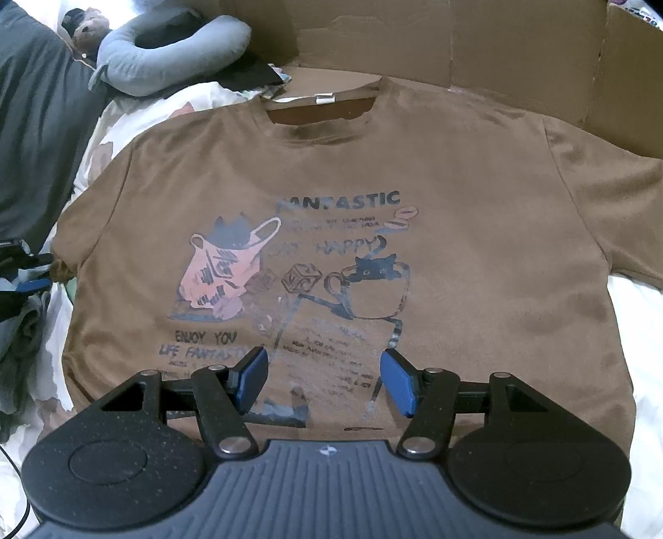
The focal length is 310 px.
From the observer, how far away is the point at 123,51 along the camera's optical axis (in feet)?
1.15

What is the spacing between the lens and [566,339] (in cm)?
18.2

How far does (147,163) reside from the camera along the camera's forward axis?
1.184 feet

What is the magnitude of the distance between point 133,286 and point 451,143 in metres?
0.38

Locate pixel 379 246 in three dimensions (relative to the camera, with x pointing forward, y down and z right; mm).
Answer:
(258, -19, 40)

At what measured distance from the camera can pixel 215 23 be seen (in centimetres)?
41.0

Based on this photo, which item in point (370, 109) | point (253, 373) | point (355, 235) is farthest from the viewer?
point (370, 109)

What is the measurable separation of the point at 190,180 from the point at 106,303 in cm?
17.7

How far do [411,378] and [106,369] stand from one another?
309mm

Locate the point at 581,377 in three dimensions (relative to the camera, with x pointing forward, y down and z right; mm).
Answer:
(164, 79, 186)

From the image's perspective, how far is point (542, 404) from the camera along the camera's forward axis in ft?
0.20

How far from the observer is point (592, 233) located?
21.3 cm

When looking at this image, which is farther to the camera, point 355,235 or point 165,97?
point 165,97

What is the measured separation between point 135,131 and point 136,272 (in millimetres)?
266

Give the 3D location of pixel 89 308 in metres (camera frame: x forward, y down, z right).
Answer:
(0.281, 0.044, -0.284)

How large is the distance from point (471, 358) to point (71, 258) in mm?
472

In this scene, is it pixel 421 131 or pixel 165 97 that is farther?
pixel 165 97

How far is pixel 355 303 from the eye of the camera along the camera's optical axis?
0.24 metres

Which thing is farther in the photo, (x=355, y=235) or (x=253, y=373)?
(x=355, y=235)

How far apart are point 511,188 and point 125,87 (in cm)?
60.3

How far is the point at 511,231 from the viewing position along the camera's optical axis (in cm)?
23.8

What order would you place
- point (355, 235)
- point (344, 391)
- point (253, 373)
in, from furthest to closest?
point (355, 235) > point (344, 391) > point (253, 373)

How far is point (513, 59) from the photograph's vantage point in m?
0.30
